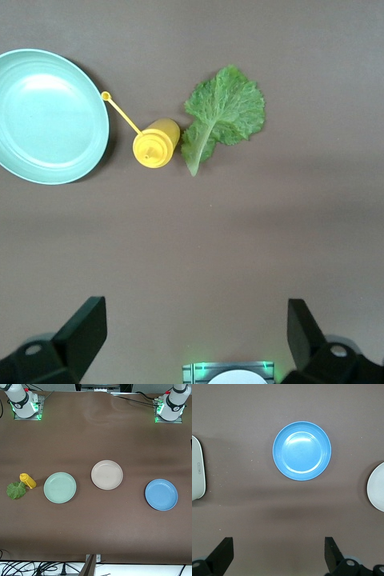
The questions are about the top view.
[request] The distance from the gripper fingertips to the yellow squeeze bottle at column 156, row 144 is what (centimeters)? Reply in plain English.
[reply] The distance from the fingertips to the yellow squeeze bottle at column 156, row 144 is 23.3 centimeters.
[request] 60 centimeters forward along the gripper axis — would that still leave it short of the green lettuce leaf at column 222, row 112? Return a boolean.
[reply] false
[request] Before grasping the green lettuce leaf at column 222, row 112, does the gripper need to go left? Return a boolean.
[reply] false
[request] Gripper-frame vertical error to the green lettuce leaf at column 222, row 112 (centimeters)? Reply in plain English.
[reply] In the wrist view, the vertical jog that puts the tool tip in line with the green lettuce leaf at column 222, row 112 is 14.7 centimeters up.
